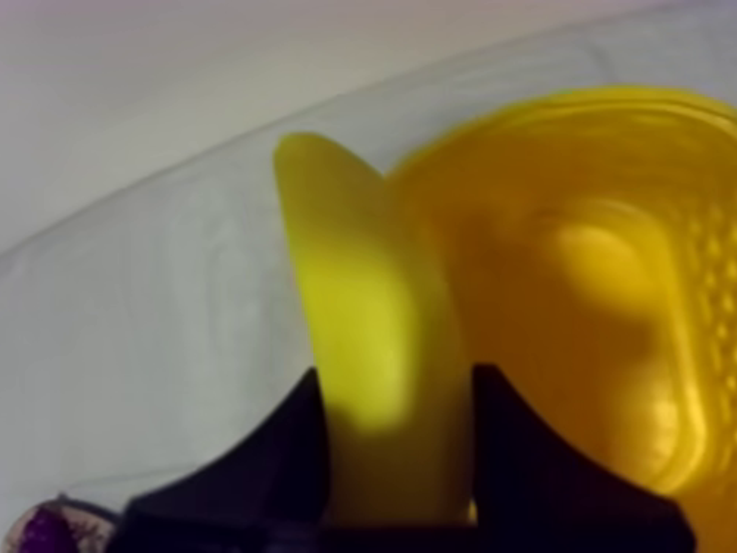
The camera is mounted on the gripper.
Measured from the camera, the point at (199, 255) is 367 mm away.
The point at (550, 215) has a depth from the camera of 280 mm.
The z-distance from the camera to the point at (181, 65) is 300 mm.
